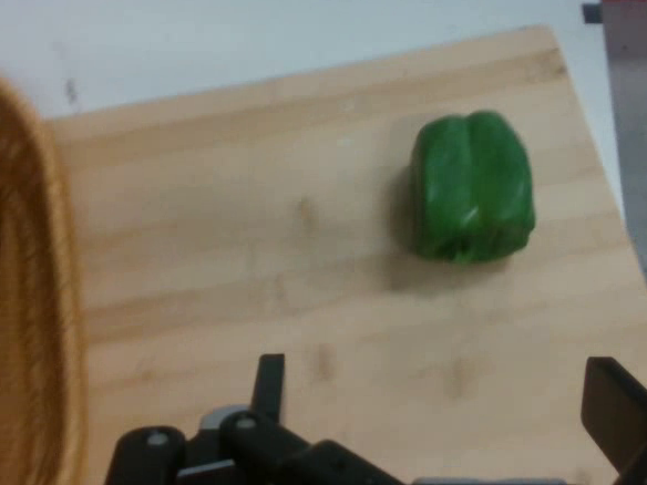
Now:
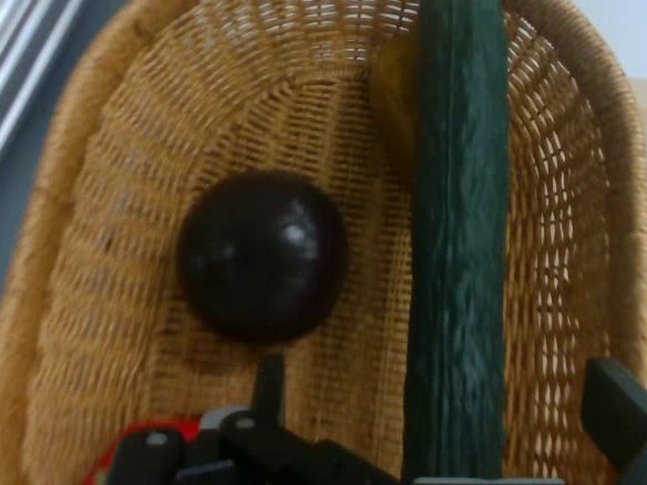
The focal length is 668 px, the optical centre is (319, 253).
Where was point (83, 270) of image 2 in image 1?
out of view
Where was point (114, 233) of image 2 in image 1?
out of view
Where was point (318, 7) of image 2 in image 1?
out of view
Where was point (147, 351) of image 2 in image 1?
out of view
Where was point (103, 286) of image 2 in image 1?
out of view
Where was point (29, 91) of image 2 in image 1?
out of view
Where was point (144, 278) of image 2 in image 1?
out of view
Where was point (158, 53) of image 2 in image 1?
out of view
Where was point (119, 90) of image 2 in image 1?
out of view
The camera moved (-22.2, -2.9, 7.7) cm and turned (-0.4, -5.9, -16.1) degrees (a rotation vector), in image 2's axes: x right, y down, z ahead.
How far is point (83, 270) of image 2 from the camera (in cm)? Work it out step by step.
In image 1: out of view, so can't triangulate
Depth ~ 32.0 cm
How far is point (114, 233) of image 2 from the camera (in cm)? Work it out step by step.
In image 1: out of view, so can't triangulate
Depth ~ 33.7 cm
